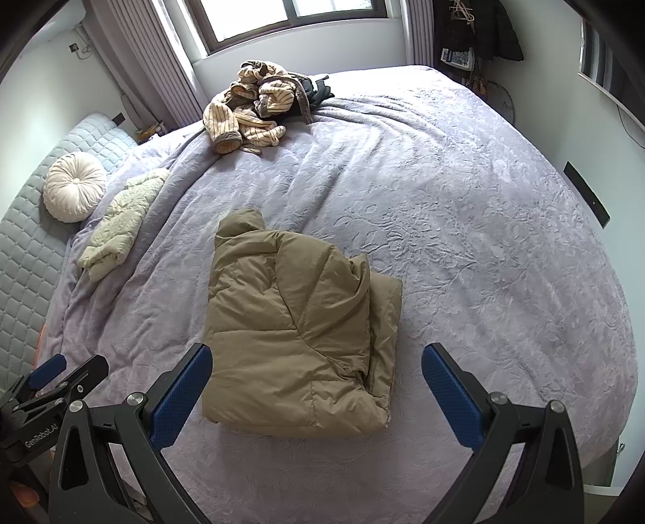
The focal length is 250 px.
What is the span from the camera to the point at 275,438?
1.088 feet

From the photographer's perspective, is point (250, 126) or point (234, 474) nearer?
point (234, 474)

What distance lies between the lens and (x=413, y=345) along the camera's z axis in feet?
1.20

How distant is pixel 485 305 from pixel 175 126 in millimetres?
2272

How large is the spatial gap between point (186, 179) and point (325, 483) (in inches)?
35.73

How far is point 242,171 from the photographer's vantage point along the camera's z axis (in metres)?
0.72

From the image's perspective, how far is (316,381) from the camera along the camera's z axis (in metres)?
0.29

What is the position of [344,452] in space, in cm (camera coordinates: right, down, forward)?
(4.2, 26.2, 30.0)

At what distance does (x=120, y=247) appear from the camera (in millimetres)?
541

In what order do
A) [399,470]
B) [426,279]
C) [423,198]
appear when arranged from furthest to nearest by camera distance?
[423,198]
[426,279]
[399,470]

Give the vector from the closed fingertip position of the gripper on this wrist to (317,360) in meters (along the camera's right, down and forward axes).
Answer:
(0.000, 0.070, 0.171)

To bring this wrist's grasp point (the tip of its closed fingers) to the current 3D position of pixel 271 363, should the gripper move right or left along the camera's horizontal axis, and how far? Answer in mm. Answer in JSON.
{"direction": "left", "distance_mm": 57}

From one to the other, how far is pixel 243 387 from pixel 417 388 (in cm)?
25.1

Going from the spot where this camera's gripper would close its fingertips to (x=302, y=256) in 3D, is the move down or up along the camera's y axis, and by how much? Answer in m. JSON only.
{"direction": "up", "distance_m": 0.063}

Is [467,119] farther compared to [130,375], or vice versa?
[467,119]

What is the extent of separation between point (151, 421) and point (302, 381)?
0.24m

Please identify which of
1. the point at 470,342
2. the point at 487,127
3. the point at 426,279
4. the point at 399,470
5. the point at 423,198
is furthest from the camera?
the point at 487,127

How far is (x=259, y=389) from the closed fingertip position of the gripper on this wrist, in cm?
19.1

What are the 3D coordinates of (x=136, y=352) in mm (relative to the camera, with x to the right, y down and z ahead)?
(-446, 191, 477)

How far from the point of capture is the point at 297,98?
73.5 cm

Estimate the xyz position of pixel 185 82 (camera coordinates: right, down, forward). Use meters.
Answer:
(-0.956, -1.412, 1.213)

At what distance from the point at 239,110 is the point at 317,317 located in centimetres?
90.9

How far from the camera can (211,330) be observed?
1.151 feet

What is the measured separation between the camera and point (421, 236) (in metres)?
0.46

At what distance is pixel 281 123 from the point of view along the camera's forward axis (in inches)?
31.62
